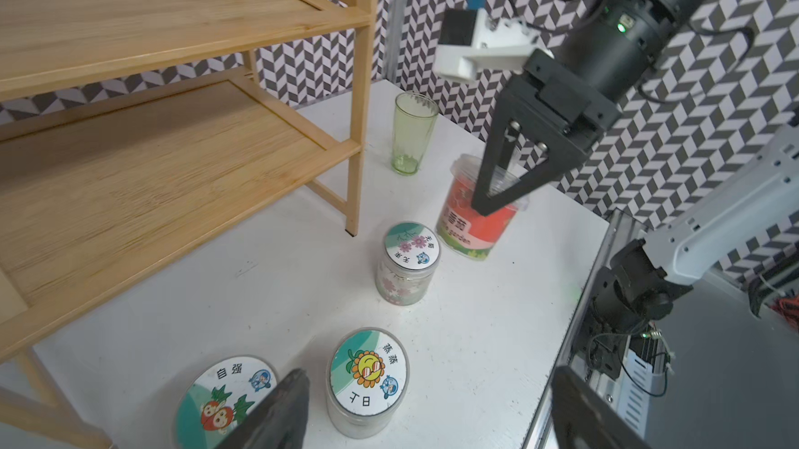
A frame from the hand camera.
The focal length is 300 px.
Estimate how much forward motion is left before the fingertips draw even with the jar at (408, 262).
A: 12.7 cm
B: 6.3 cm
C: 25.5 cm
C
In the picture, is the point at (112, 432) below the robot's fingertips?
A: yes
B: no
A
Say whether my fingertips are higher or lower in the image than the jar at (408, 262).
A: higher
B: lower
B
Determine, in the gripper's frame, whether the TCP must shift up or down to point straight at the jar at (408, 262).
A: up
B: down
B
